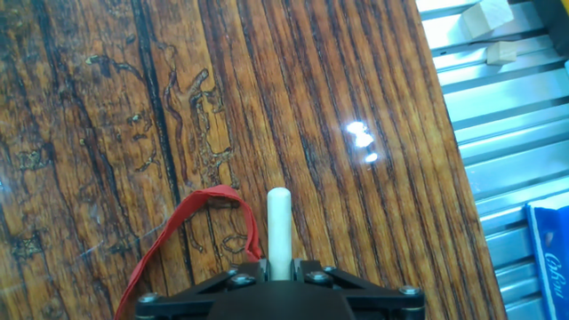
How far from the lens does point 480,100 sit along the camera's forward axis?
426 mm

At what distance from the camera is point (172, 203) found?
369 millimetres

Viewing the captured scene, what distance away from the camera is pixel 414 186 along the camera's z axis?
0.409 meters

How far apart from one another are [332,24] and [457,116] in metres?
0.162

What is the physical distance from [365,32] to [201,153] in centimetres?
20.2

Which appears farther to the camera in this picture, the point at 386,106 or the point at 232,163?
the point at 386,106

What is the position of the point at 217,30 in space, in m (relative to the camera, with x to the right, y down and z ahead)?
(-0.066, -0.118, 0.378)

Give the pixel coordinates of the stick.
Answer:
(279, 221)

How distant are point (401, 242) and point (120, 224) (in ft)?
0.882

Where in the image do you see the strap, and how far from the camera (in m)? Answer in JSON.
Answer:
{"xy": [180, 214], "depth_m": 0.358}

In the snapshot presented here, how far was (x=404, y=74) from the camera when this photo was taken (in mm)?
409

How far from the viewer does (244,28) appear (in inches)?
15.06

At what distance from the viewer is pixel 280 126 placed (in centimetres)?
38.7

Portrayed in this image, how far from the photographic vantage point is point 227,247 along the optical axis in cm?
37.6

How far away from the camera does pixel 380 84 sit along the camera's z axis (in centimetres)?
40.5

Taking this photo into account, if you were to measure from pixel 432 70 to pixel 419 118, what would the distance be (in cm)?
5.2

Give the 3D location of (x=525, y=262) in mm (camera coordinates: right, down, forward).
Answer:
(256, 114, 433)
